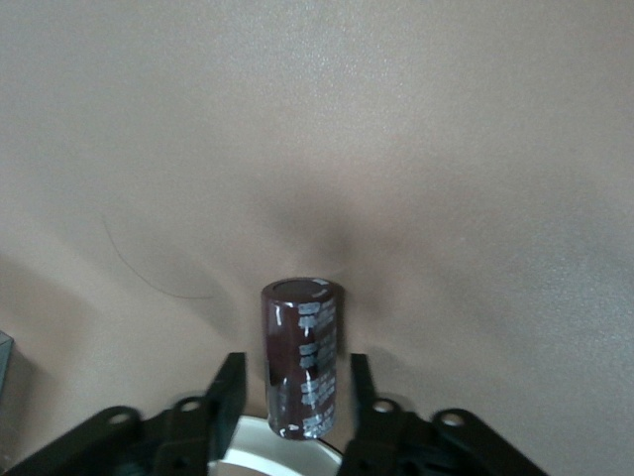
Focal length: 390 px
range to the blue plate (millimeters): no blue plate in view
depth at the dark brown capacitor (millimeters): 146
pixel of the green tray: no green tray visible
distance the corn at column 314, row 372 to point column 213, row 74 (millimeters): not visible
